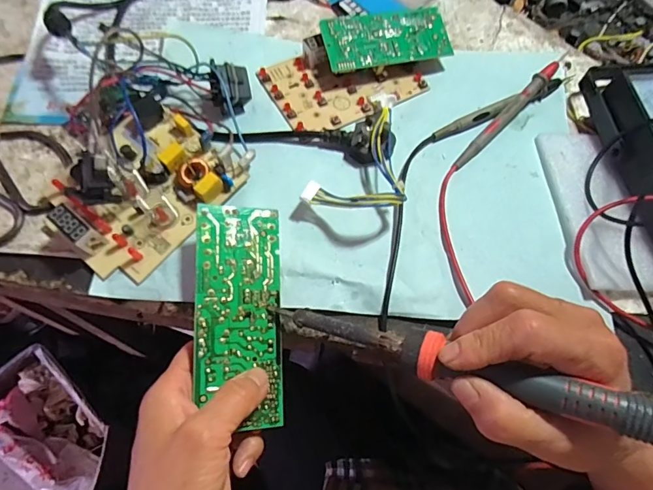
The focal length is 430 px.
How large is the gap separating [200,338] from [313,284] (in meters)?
0.082

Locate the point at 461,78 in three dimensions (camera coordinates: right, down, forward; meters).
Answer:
(0.121, -0.149, 0.385)

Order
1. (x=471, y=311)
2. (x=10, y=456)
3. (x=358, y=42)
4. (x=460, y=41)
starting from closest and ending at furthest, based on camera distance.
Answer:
(x=471, y=311) → (x=358, y=42) → (x=460, y=41) → (x=10, y=456)

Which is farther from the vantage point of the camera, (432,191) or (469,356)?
(432,191)

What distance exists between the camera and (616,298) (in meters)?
0.305

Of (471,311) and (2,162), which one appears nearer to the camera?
(471,311)

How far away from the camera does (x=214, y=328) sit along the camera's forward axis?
269 mm

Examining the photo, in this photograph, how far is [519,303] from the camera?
220 mm

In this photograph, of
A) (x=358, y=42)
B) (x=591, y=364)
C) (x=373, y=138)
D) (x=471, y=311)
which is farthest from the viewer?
(x=358, y=42)

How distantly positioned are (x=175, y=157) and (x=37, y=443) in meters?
0.835

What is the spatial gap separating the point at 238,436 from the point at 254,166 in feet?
0.628

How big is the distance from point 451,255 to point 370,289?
64 millimetres

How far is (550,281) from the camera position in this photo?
0.304 meters

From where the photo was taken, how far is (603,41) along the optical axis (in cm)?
40.6

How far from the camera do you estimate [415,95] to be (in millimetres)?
374

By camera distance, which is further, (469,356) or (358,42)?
(358,42)

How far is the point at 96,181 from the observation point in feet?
0.928

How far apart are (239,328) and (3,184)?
221 millimetres

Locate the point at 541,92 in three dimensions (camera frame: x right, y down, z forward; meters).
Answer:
(0.180, -0.128, 0.362)

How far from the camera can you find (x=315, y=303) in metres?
0.293

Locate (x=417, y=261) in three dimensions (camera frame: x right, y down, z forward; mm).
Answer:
(65, 12, 307)

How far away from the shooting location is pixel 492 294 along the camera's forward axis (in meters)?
0.227

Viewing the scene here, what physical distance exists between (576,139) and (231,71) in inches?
11.18
